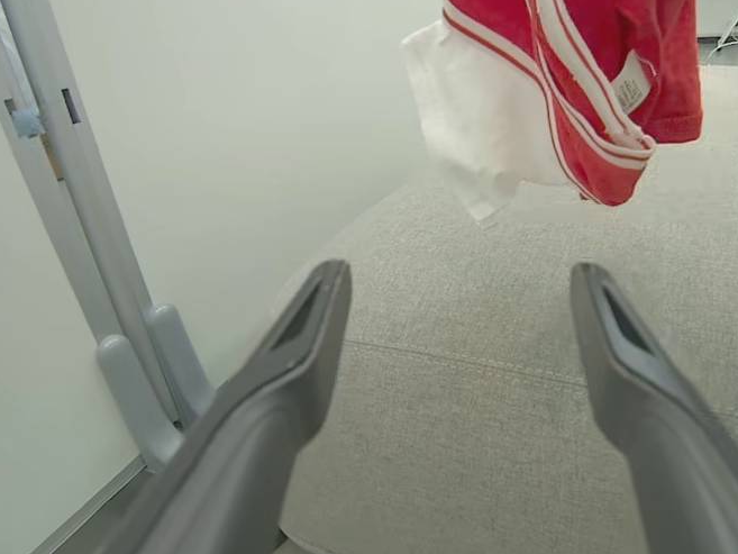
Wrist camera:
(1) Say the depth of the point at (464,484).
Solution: ~0.351 meters
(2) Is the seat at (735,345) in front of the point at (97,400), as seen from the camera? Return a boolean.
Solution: True
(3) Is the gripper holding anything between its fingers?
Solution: No, nothing
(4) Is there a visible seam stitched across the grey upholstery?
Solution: Yes, there is
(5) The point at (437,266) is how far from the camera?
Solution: ~0.415 meters
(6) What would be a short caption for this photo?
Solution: Open gripper over a padded surface
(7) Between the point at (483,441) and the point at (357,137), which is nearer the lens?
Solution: The point at (483,441)
